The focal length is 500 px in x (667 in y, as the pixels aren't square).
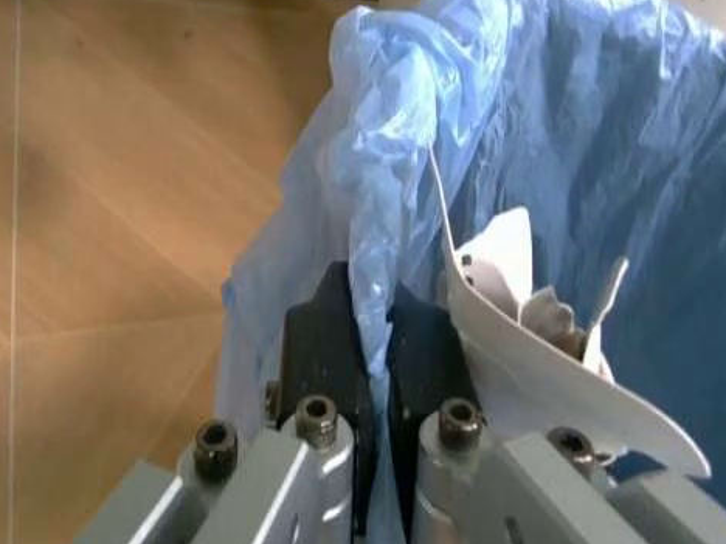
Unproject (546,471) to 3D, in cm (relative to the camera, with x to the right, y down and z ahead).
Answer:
(2.7, 2.2, 7.5)

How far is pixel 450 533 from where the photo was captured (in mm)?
90

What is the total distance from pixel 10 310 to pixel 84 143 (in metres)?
0.176

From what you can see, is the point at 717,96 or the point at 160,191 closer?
the point at 717,96

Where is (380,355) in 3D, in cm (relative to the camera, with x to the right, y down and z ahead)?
(0.3, 1.3, 10.6)

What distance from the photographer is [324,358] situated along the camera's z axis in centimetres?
10.1

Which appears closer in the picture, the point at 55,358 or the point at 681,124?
the point at 681,124

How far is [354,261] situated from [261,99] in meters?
0.614

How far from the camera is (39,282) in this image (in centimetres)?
45.3

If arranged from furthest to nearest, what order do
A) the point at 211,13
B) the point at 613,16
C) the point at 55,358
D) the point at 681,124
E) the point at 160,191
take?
the point at 211,13 → the point at 160,191 → the point at 55,358 → the point at 681,124 → the point at 613,16

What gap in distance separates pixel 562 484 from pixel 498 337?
0.190 feet

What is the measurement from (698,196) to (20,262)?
1.713 feet

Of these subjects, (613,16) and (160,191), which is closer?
(613,16)

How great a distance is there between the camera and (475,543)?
0.286 ft

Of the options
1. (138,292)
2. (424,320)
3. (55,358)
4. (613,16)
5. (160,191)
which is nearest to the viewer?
(424,320)

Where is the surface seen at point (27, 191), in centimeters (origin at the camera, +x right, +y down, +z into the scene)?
(-34.7, -6.3, 49.0)

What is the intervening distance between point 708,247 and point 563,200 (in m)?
0.061

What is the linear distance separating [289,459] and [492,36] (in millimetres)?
108

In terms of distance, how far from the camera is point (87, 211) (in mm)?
506

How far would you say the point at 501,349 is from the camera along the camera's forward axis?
131mm

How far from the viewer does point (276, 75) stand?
717 millimetres

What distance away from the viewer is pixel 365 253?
0.107m

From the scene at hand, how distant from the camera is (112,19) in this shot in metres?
0.647
